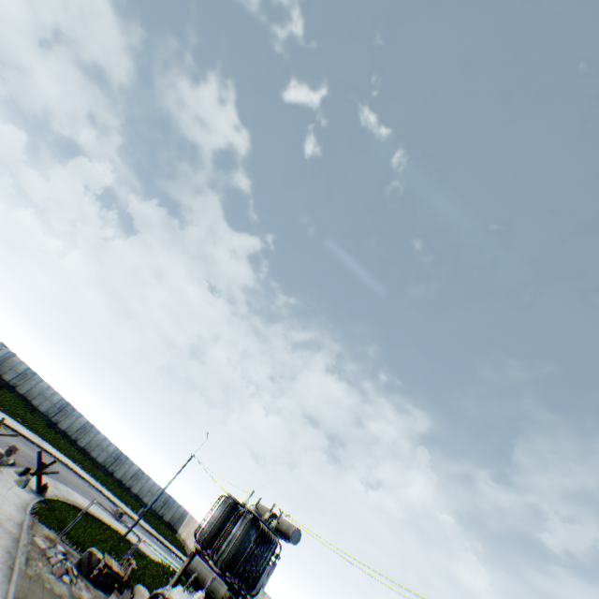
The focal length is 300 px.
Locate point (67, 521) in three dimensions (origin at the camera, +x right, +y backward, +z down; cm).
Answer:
(-1384, -1789, 1328)

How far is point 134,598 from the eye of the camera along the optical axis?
15.7m

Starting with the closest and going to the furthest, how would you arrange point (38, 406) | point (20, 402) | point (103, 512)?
point (103, 512) < point (20, 402) < point (38, 406)

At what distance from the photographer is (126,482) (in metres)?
46.3

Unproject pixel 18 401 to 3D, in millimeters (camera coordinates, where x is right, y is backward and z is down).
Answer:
(-34892, -37156, 12714)

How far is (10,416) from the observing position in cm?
2988

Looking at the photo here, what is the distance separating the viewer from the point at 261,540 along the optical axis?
15.3m

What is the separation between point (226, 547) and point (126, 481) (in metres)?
41.7

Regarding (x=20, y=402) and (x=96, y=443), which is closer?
(x=20, y=402)

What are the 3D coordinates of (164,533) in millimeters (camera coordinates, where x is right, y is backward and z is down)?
(-18175, -40250, 31382)

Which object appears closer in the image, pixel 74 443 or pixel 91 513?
pixel 91 513

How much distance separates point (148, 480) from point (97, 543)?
34449mm

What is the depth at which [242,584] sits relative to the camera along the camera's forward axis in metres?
14.9

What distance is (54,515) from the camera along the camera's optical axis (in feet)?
58.2

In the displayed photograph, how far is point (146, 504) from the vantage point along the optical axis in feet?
155

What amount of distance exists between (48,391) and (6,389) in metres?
6.88

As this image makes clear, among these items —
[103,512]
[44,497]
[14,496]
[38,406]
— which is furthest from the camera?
[38,406]

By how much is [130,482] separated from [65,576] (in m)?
40.1

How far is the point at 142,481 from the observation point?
47562 mm

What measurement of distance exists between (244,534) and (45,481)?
16.7 meters

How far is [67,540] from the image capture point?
17.0m

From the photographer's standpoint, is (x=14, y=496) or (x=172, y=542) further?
(x=172, y=542)

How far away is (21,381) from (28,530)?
37.0 metres
